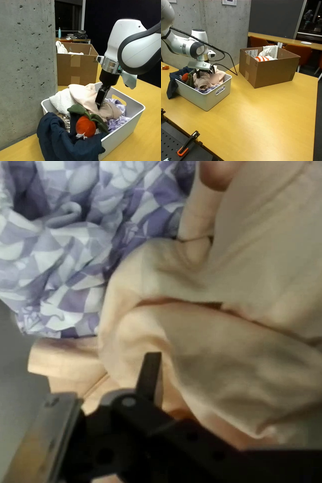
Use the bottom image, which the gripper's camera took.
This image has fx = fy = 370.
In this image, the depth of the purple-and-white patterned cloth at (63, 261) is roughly 20.1 cm.
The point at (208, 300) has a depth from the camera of 15.0 cm.
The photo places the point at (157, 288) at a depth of 15.7 cm.
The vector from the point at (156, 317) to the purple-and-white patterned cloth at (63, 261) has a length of 7.4 cm.
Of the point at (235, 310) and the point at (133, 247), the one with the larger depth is the point at (133, 247).
